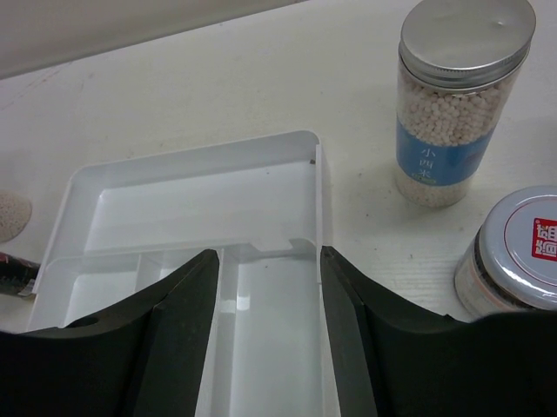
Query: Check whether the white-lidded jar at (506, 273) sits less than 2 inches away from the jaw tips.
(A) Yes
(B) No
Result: (B) No
